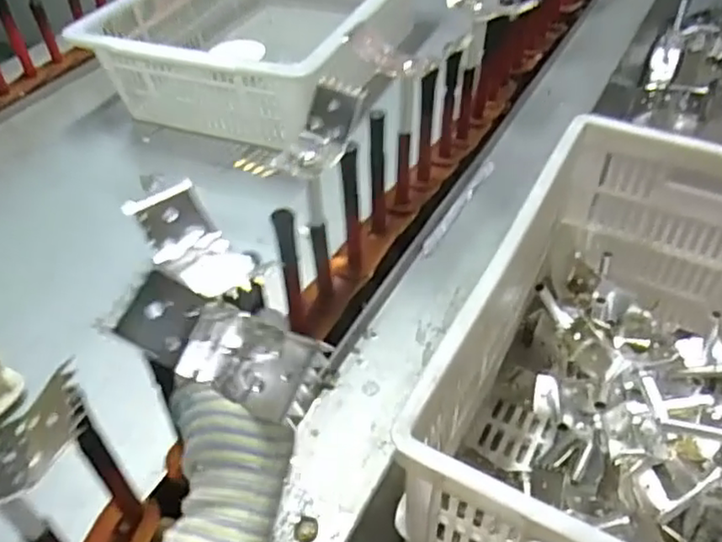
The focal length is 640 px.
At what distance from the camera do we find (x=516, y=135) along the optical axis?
0.803 meters

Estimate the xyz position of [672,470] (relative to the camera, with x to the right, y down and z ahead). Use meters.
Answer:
(0.288, 0.184, 0.592)

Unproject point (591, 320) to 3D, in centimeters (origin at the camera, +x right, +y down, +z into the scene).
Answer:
(25.0, 5.3, 69.6)

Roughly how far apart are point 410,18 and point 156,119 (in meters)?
0.413

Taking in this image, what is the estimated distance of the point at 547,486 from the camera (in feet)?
1.935

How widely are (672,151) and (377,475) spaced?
0.447m

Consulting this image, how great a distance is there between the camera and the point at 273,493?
0.344m

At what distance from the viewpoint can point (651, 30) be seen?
1147 millimetres

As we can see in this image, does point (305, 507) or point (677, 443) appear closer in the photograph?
point (305, 507)

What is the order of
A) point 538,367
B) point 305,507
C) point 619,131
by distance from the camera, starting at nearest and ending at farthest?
1. point 305,507
2. point 619,131
3. point 538,367

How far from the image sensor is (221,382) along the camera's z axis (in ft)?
1.176

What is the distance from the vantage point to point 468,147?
78.1 centimetres

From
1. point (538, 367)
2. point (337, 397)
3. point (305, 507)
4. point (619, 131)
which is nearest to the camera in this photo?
point (305, 507)

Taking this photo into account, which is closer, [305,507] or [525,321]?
[305,507]

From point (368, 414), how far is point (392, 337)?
0.089 meters

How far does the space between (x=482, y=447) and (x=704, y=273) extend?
1.054 ft

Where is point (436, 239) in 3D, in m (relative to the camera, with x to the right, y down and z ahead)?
(0.082, -0.034, 0.696)

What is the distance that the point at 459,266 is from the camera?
26.10 inches

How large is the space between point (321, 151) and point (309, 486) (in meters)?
0.266

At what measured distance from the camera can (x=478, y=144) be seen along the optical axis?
0.790 metres

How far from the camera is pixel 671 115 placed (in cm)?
111.0

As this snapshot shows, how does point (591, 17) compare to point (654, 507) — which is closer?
point (654, 507)

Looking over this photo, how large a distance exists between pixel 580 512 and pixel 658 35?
913mm
